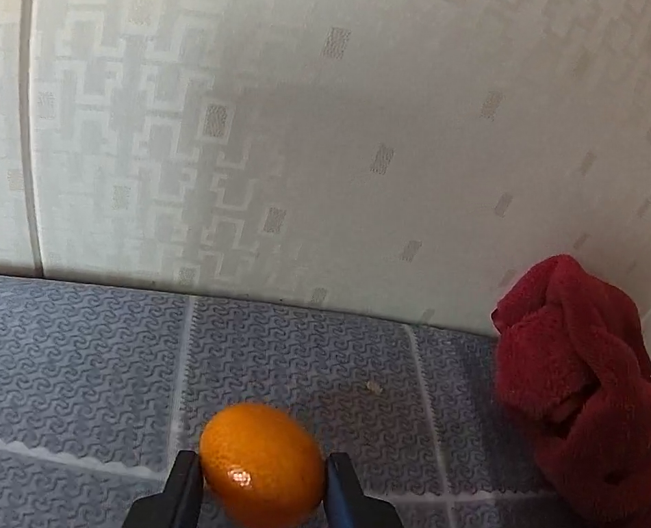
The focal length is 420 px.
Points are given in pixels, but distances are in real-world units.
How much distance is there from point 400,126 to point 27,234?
15.5 cm

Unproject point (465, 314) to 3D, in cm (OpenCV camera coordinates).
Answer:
(7.6, 2.5, 21.9)

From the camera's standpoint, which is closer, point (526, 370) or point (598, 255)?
point (526, 370)

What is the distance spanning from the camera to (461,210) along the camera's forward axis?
0.175 meters

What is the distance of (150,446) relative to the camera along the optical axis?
4.55 inches

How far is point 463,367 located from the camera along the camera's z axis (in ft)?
0.647

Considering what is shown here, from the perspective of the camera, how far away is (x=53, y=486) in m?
0.092

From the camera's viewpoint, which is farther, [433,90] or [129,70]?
[433,90]

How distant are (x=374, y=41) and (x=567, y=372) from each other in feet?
0.455

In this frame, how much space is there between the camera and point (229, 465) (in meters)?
0.096

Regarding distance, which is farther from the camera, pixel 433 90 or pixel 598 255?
pixel 598 255

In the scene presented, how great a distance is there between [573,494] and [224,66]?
0.642ft

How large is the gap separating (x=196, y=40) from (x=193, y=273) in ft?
0.325

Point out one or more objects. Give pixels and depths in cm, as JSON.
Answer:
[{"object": "patterned wall", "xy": [265, 114], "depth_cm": 13.8}, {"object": "grey gridded mat", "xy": [45, 367], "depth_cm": 12.1}, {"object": "crumpled red towel", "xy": [600, 415], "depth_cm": 11.9}]

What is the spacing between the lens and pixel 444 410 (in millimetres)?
173

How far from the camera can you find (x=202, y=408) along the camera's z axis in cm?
13.3

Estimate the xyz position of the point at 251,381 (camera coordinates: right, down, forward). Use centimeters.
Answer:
(-2.7, 4.3, 14.9)

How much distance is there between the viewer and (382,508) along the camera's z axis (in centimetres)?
8.6
